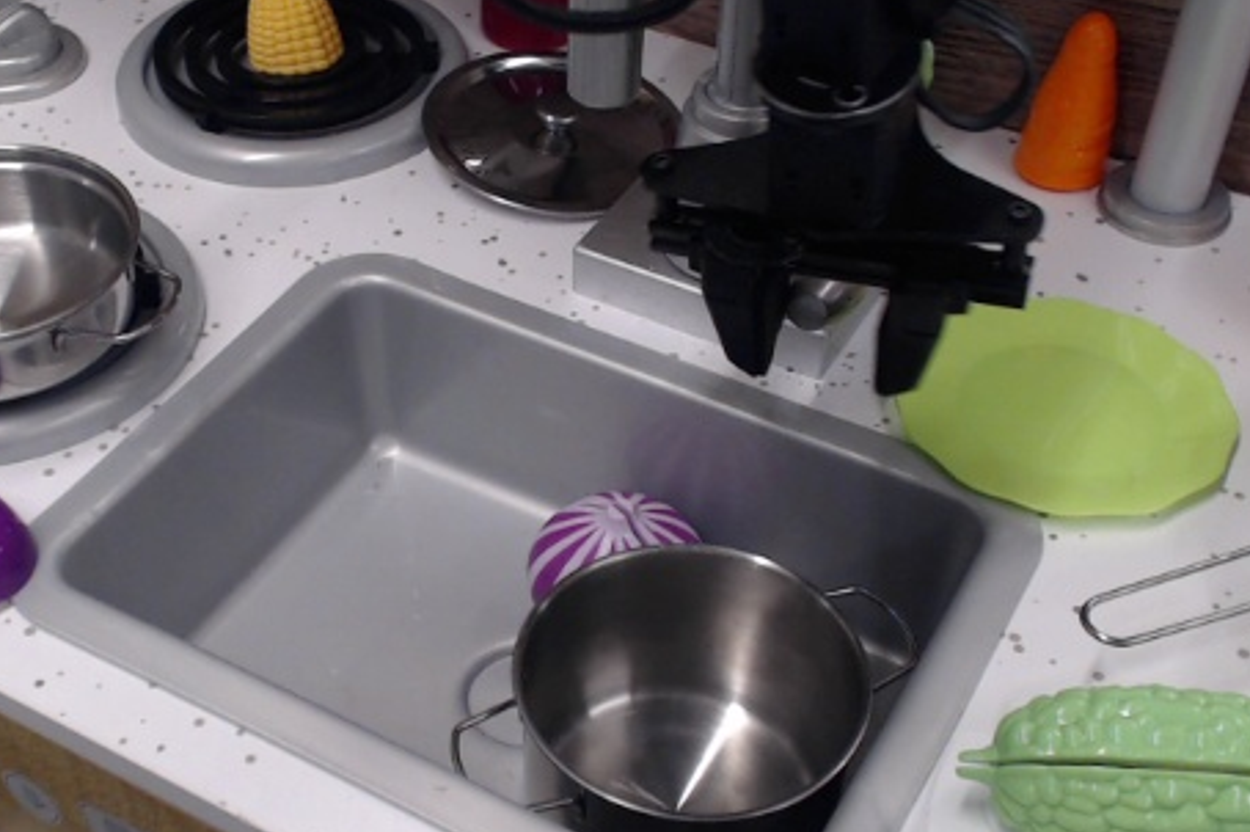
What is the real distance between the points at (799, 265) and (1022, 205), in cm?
6.1
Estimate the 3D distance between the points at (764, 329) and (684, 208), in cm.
4.3
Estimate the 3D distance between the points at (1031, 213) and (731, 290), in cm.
8.1
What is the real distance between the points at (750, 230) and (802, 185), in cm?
3.5
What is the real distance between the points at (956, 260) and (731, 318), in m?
0.065
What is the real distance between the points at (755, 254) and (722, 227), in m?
0.012
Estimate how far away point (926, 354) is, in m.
0.448
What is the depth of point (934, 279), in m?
0.426
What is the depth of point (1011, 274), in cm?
42.8
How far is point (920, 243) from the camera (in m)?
0.429
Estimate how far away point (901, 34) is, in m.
0.378
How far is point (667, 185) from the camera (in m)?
0.440
